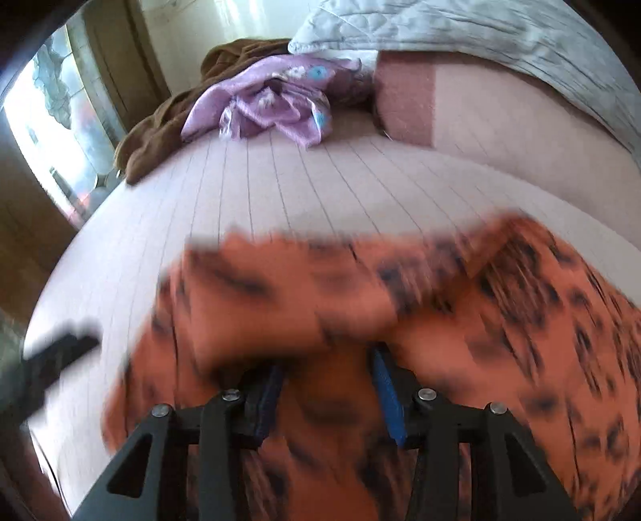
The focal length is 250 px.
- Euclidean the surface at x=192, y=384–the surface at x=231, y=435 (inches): 2.5
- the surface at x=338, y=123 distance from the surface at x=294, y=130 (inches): 3.4
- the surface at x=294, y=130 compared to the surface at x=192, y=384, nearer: surface at x=192, y=384
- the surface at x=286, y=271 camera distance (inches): 5.1
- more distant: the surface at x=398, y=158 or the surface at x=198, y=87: surface at x=198, y=87
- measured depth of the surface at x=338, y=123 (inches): 12.8
